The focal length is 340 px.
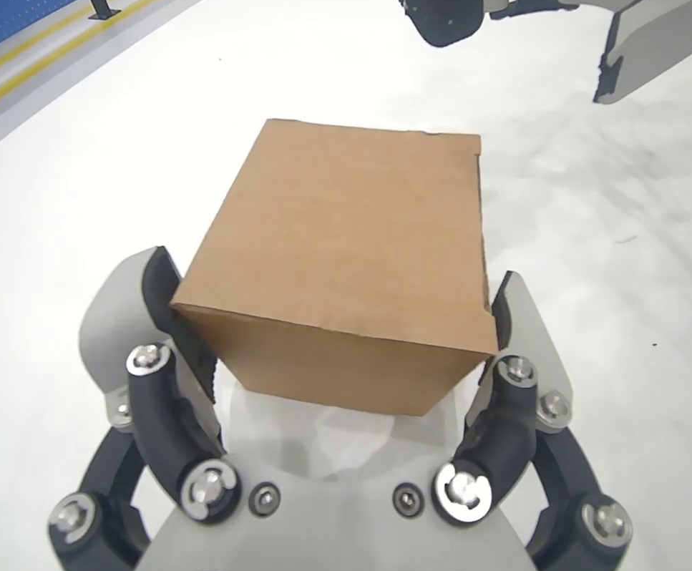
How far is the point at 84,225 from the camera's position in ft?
0.650

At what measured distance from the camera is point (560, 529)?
2.67 inches

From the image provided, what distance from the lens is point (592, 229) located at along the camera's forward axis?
8.05 inches

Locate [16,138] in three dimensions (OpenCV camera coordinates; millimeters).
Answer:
(-257, -113, 238)

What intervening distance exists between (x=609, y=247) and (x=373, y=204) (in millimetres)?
176

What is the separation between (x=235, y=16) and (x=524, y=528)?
48.7cm

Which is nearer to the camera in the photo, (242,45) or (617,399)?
(617,399)

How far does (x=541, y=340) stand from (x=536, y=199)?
0.159 metres

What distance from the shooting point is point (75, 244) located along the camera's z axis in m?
0.191

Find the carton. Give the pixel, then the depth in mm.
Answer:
[343, 253], 90 mm

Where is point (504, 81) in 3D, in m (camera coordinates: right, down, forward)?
(0.140, -0.179, 0.287)

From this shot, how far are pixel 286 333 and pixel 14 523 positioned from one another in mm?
145

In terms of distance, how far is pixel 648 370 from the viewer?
0.529ft

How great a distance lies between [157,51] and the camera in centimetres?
30.7

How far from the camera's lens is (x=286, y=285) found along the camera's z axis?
3.35 inches

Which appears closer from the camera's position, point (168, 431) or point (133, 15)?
point (168, 431)

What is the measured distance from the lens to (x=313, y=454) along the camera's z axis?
141 mm

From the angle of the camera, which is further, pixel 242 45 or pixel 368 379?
pixel 242 45
